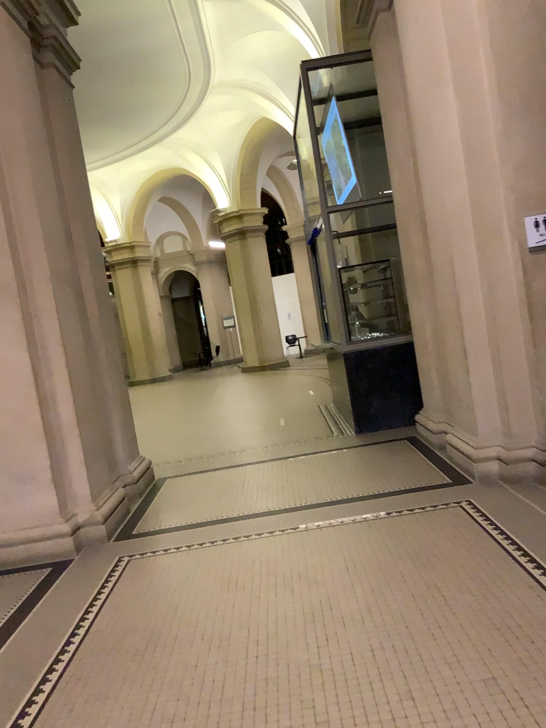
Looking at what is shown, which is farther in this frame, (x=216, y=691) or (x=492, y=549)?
(x=492, y=549)

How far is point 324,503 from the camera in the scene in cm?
447

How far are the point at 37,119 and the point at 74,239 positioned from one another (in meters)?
0.94

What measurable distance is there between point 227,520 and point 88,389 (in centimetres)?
153

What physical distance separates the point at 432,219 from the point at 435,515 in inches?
87.2

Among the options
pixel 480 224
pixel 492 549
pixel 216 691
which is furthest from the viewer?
pixel 480 224

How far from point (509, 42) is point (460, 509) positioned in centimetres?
311

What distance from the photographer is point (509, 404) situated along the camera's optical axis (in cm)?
435

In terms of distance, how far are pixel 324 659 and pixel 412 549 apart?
112 centimetres

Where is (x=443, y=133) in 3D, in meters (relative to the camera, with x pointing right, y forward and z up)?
(1.24, 4.38, 1.60)

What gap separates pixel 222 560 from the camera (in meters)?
3.71

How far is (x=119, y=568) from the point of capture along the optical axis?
12.6 ft

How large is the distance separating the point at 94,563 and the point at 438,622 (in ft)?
7.71

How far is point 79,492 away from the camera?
4484 millimetres

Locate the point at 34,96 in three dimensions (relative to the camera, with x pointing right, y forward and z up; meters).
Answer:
(-1.86, 4.73, 2.03)

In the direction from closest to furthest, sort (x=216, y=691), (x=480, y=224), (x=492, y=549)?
(x=216, y=691), (x=492, y=549), (x=480, y=224)

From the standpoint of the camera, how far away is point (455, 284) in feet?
14.7

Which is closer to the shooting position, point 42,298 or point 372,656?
point 372,656

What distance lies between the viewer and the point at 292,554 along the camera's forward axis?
3.62 m

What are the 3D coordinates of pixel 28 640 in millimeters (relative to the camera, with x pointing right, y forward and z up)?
(-1229, 3064, -1434)

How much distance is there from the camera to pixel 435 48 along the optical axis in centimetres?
434

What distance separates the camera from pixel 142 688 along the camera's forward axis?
248 cm
